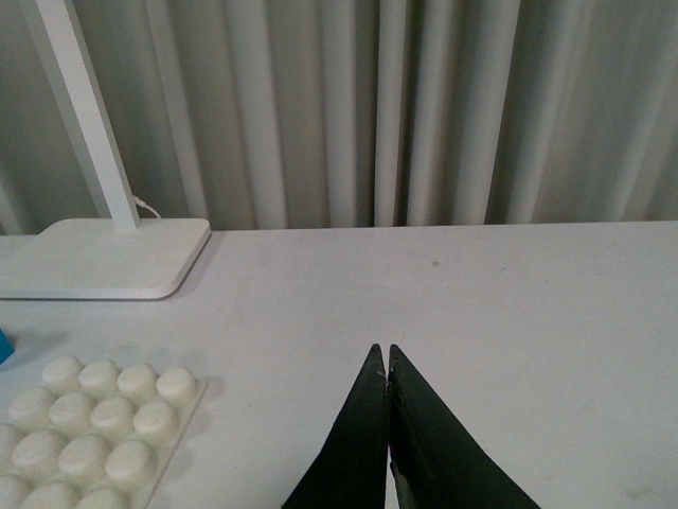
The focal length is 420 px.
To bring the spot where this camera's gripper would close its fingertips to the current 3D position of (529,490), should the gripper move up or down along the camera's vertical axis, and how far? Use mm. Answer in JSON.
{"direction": "down", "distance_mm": 121}

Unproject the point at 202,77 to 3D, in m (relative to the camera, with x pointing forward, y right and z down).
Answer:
(0.518, -0.169, -0.224)

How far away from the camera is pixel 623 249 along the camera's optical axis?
502 mm

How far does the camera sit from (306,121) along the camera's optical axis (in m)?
0.552

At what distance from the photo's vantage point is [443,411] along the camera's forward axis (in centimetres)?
7.6

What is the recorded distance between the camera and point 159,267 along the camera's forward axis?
0.450 metres

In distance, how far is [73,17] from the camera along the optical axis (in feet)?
1.292

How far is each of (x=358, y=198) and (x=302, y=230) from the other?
9.8 centimetres

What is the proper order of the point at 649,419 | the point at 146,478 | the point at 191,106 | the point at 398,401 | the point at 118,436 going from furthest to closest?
the point at 191,106
the point at 649,419
the point at 118,436
the point at 146,478
the point at 398,401

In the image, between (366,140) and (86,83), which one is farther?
(366,140)

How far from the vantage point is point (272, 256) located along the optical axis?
501 millimetres

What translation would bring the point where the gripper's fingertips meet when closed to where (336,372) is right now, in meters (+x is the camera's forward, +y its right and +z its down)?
(0.244, -0.010, 0.070)

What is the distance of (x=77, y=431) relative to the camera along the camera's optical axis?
28.0 centimetres

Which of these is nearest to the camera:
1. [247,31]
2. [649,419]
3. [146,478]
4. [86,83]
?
[146,478]

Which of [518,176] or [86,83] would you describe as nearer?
[86,83]

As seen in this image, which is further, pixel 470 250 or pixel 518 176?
pixel 518 176

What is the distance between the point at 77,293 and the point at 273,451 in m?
0.278

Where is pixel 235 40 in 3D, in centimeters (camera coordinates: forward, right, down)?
(48.5, -12.0, -25.3)

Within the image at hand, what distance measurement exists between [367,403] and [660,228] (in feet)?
2.051

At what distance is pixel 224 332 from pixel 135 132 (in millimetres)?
335

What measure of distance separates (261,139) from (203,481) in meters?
0.402

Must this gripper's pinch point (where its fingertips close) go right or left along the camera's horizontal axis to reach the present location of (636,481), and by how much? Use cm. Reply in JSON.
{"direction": "right", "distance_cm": 17.9}

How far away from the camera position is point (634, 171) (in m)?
0.546

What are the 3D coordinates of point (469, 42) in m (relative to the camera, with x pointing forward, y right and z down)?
(0.485, 0.151, -0.251)

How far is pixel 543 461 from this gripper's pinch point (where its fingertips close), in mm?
242

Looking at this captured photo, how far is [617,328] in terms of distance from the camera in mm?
384

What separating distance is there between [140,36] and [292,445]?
1.593 ft
